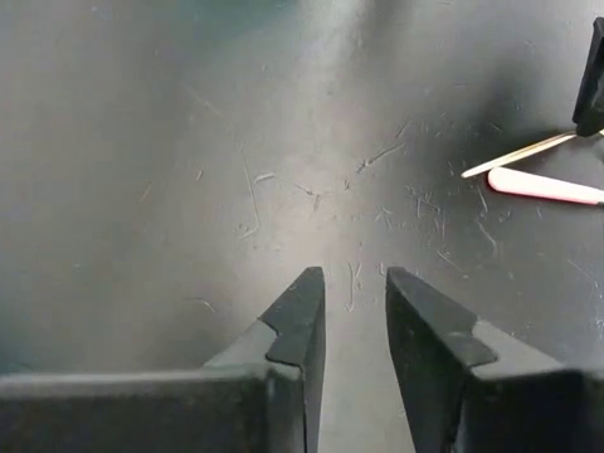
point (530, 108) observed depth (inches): 13.5
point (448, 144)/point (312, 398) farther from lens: point (448, 144)
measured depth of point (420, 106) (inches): 12.5
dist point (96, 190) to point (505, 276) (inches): 11.2
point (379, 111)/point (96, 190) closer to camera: point (96, 190)
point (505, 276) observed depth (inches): 11.8
